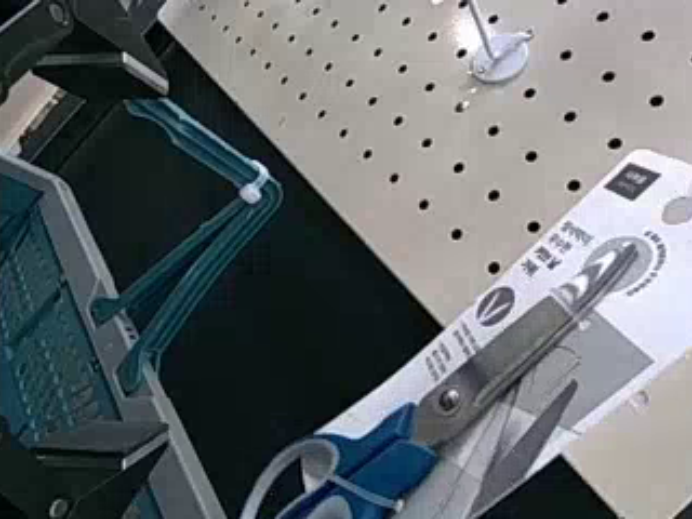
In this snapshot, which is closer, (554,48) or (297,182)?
(554,48)

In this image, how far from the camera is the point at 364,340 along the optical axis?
274mm

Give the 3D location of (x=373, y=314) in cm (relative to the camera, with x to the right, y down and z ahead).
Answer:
(1.6, 3.2, 27.7)

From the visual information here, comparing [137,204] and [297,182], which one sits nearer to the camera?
[297,182]

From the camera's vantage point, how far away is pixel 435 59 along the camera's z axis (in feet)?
0.984

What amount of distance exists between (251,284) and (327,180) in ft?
0.296

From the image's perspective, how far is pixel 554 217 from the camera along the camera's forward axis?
0.228 metres

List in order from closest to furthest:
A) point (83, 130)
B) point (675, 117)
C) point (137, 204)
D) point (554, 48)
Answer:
point (675, 117) → point (554, 48) → point (137, 204) → point (83, 130)

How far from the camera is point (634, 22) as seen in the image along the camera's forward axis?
238mm

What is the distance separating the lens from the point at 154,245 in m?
0.424

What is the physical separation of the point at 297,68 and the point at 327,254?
0.521 feet

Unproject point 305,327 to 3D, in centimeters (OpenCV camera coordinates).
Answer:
(-2.4, 4.3, 29.9)

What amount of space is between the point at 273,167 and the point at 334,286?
119mm

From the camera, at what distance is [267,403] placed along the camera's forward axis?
0.297 m

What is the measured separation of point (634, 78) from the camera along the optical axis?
0.749 feet

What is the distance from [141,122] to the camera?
0.504 metres

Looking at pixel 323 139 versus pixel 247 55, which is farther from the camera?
pixel 247 55

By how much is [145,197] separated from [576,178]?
1.240ft

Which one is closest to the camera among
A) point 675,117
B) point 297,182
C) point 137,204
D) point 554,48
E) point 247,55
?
point 675,117

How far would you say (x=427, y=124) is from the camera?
0.287 m

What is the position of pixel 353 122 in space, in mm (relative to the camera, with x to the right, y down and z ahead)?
(6, -93, 319)

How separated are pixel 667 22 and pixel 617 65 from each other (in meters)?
0.033

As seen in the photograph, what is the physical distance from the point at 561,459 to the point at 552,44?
0.223 metres
